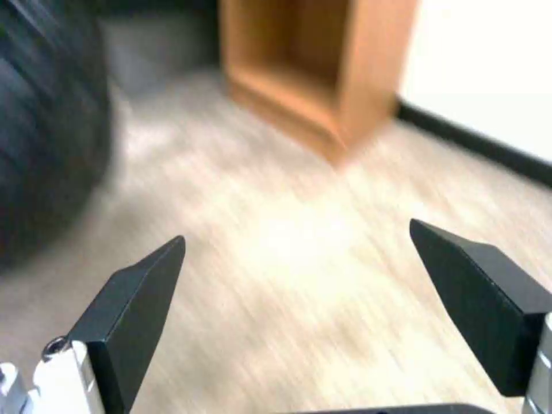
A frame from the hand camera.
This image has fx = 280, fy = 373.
**Depth order question: does the point at [357, 223] come after the point at [292, 86] going away from the camera?**
No

**Calculate the distance from the nightstand at [322, 69] to the point at [292, 86]. (Unit: millimetres) Roughly is fine. Leave out the unit.**
161

**Based on this photo, what's the distance between the point at [274, 313] and the point at [295, 88], in millimetres? Roughly is fine. Leave out the unit.**
524

**I want to know how far the nightstand at [322, 69] is from the camera. (Unit: millimetres) Roughly is fine. Leave out the unit.**
902

**what depth is the point at [295, 88] at
(Unit: millimetres) Roughly is fine. Leave out the unit.**
788

**The point at [274, 313] is how far from the camera, in millimetres? Roughly is fine. Leave out the unit.**
409

**What is the Euclidean distance between the point at [503, 203] and the point at [357, 223], in millimetres? Roughly is fine. Leave out the unit.**
360

**Range to the point at [251, 65], in millimetres? Roughly is fine. Leave out the unit.**
844

